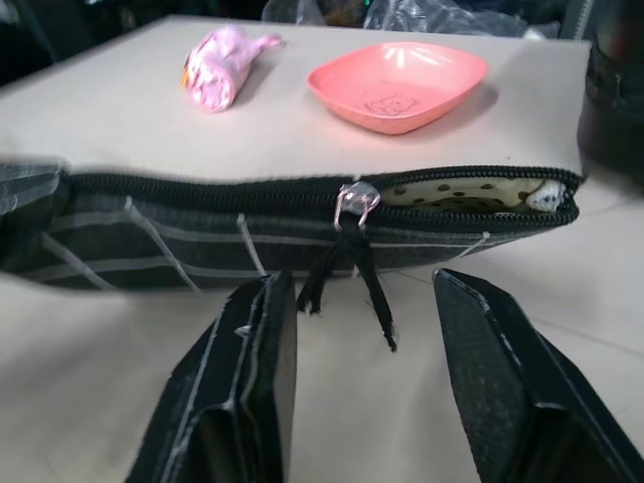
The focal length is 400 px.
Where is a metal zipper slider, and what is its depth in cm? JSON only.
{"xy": [358, 198], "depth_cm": 11.1}
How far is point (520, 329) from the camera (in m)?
0.069
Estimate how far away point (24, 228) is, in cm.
12.6
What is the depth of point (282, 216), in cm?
12.1
